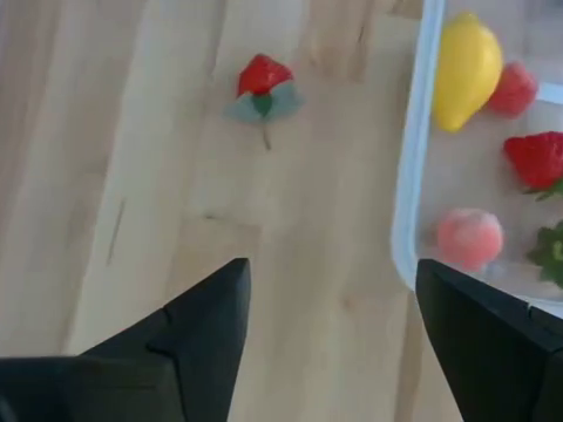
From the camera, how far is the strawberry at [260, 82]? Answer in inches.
7.8 inches

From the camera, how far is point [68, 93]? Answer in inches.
8.8 inches

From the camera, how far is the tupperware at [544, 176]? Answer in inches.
7.9 inches

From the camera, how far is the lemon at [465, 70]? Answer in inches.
7.4 inches

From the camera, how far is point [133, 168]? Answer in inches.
8.6 inches

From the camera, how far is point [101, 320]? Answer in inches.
8.2 inches

